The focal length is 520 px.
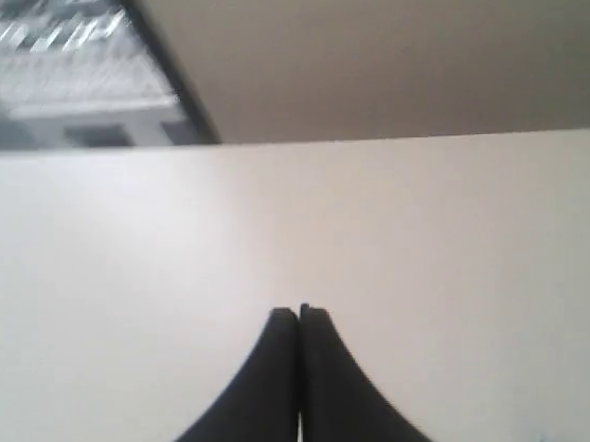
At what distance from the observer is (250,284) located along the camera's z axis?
1.241 feet

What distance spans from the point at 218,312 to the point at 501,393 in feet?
0.613

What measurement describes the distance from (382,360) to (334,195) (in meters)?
0.141

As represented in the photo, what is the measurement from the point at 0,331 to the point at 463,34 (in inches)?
17.80

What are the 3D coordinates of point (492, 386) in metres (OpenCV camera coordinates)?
(0.112, 0.094, 0.303)

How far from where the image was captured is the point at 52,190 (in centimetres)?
49.6

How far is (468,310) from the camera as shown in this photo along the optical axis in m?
0.334

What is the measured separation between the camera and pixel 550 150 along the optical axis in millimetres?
397

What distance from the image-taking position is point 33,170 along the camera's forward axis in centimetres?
52.2

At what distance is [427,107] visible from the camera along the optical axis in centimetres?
53.1

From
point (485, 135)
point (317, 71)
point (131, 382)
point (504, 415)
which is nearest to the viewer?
point (504, 415)

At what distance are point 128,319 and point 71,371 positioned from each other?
49 mm

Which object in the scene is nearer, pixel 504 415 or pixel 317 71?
pixel 504 415

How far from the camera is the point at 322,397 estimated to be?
8.1 cm

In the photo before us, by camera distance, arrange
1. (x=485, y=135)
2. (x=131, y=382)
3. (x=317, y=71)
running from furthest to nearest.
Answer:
(x=317, y=71) > (x=485, y=135) > (x=131, y=382)

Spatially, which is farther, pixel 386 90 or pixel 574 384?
pixel 386 90

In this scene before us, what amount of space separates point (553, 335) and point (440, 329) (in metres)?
0.064

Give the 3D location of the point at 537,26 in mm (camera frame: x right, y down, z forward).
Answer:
(207, -166, 448)

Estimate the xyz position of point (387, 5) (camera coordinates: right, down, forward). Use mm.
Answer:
(80, -188, 454)

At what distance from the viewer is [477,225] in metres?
0.370

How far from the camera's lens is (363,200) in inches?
15.97

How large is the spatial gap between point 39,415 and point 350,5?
1.317 ft

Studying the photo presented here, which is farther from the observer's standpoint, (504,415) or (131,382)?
(131,382)
